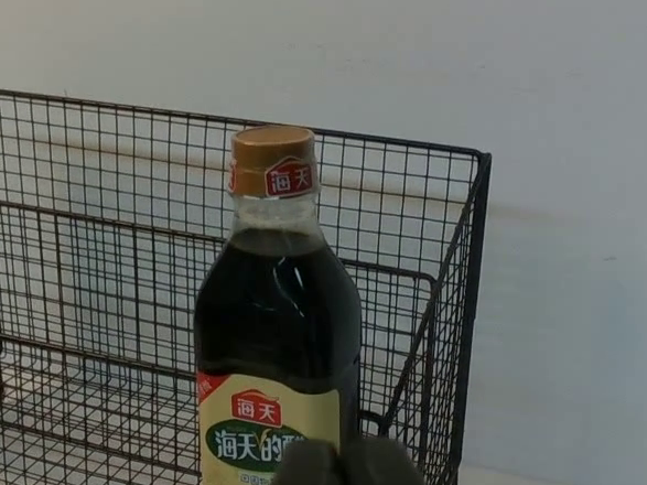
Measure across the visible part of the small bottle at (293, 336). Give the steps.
Real size ≈ 6.8 cm
Endpoints: (194, 336), (359, 336)
Size in pixels = 359 - 194 = 165 px
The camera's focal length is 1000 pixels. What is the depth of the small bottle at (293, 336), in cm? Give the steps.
Depth = focal length · real size / size in pixels = 1000 · 6.8 / 165 = 41.2 cm
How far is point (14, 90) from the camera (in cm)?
70.2
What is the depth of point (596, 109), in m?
0.579
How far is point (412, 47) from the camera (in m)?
0.604
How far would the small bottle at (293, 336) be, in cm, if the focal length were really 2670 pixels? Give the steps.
Depth = focal length · real size / size in pixels = 2670 · 6.8 / 165 = 110.0 cm
